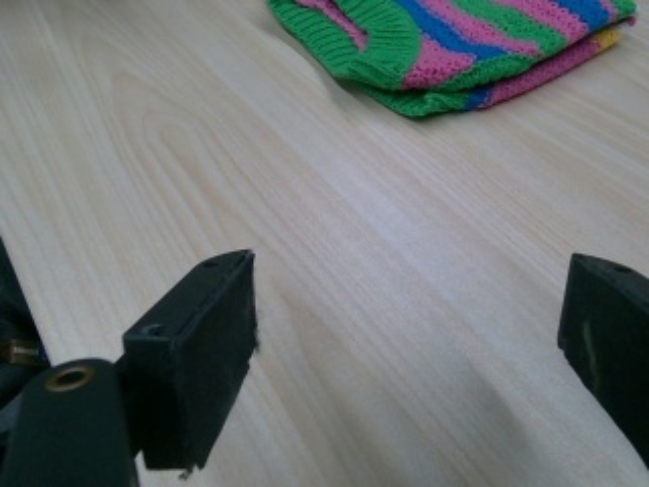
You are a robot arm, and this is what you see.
Measured point to point, the surface at 619,384 and the garment near 463,45 are 16 cm apart.
Measured point to point, the surface at 49,37 and the surface at 416,82 are 20 cm apart.
Measured point to point, the surface at 388,380 and the surface at 451,224 are 6 cm apart.
Measured point to point, the surface at 483,226 and the surface at 400,431 are 7 cm apart.
The garment near 463,45 sits 18 cm from the camera.
The camera sees the surface at 483,226 at a depth of 15 cm.
As far as I can tell, the surface at 619,384 is 7 cm from the camera.
The estimated depth of the surface at 49,37 from the camera is 25 cm.
